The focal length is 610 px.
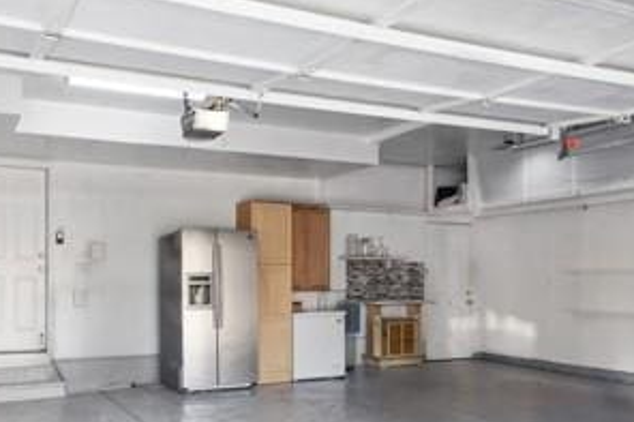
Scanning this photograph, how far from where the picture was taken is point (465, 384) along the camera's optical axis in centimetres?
725

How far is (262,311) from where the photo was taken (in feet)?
22.8

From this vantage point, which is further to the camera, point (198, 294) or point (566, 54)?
point (198, 294)

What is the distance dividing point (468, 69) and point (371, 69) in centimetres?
52

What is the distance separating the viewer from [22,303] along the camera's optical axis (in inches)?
243

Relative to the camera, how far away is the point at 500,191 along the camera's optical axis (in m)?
8.76

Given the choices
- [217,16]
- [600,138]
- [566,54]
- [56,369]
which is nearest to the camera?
[217,16]

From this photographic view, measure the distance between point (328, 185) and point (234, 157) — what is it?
7.17ft

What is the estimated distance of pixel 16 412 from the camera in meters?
4.85

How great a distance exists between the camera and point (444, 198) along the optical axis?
946cm

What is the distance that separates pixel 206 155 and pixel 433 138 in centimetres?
251

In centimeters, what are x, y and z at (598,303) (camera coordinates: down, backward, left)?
(118, -810, -334)

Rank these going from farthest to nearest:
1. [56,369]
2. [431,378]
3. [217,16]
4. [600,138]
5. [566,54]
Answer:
[431,378]
[56,369]
[600,138]
[566,54]
[217,16]

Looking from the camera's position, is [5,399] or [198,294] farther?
[198,294]

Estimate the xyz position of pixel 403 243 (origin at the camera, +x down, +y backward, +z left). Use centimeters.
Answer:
(50, -925, -119)

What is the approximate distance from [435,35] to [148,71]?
1.56 metres

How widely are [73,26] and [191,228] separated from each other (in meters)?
3.99

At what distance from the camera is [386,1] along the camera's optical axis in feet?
9.01

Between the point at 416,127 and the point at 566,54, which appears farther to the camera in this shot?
the point at 416,127

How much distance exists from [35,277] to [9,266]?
0.30 meters

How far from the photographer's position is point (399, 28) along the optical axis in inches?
120

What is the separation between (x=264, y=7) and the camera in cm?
261

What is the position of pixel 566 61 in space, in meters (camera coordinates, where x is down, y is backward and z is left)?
(-0.75, -3.58, -1.25)
